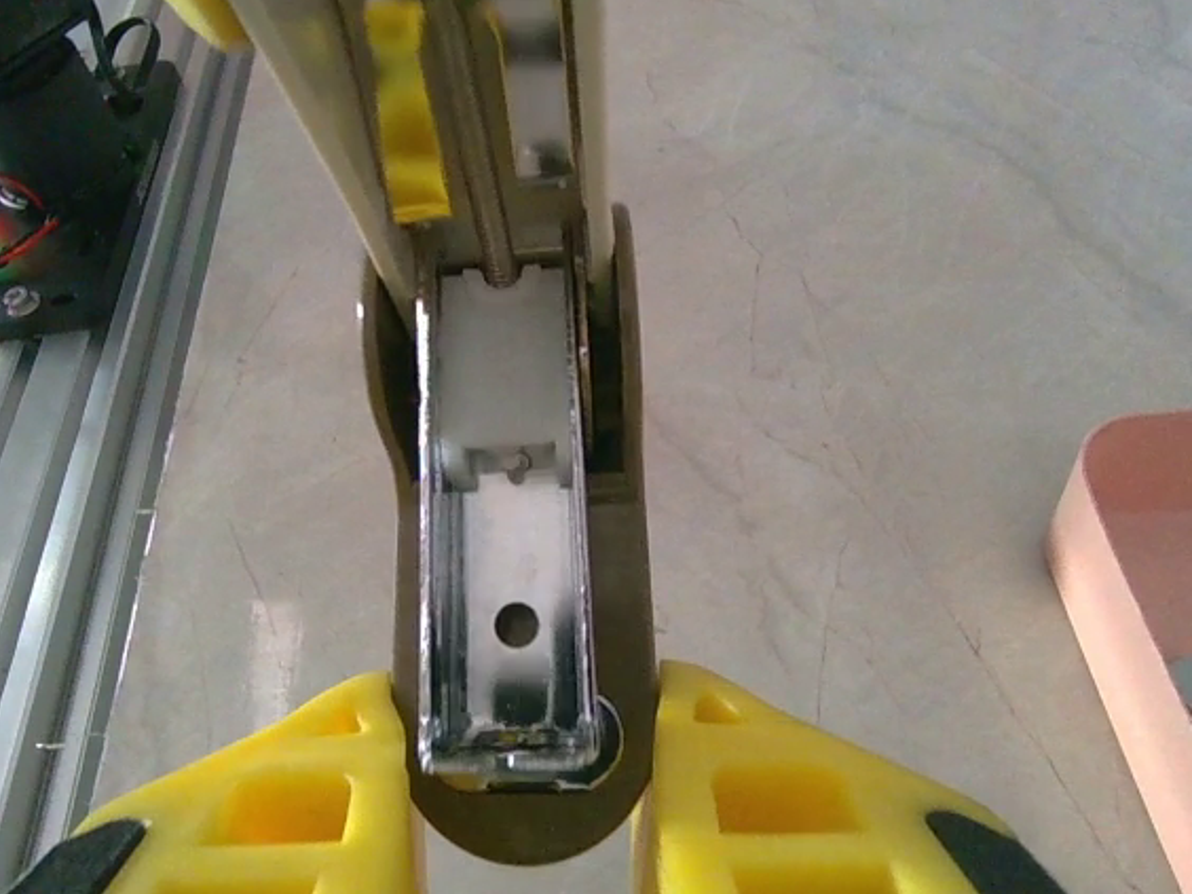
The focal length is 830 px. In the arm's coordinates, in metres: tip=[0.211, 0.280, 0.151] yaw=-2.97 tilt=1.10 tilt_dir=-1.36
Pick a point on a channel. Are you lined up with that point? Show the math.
Channel: pixel (506, 523)
Going straight down, the gripper lands at: (519, 732)
Offset right in the image: about 0.000 m
Offset up in the image: about 0.013 m
Image right, in the arm's axes = (cos(yaw), sin(yaw)) = (cos(-2.97), sin(-2.97)) = (-0.985, -0.171)
Image up, in the arm's axes = (-sin(yaw), cos(yaw)) = (0.171, -0.985)
Move = offset right * image right + offset up * image up = 0.000 * (-0.985, -0.171) + 0.013 * (0.171, -0.985) = (0.002, -0.013) m
New position = tip + move = (0.211, 0.280) + (0.002, -0.013) = (0.213, 0.267) m
Length of the move = sqrt(0.002^2 + (-0.013)^2) = 0.013 m
Lined up (within 0.02 m)? 0.013 < 0.02, so yes
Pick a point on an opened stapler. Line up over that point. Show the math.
Opened stapler: pixel (626, 406)
Going straight down, the gripper lands at: (519, 732)
Offset right in the image: about 0.013 m
Offset up in the image: about 0.025 m
Image right, in the arm's axes = (cos(yaw), sin(yaw)) = (cos(-2.97), sin(-2.97)) = (-0.985, -0.171)
Image up, in the arm's axes = (-sin(yaw), cos(yaw)) = (0.171, -0.985)
Move = offset right * image right + offset up * image up = 0.013 * (-0.985, -0.171) + 0.025 * (0.171, -0.985) = (-0.009, -0.027) m
New position = tip + move = (0.211, 0.280) + (-0.009, -0.027) = (0.202, 0.253) m
Length of the move = sqrt((-0.009)^2 + (-0.027)^2) = 0.028 m
Lined up to begin with (within 0.02 m)? 0.028 >= 0.02, so no
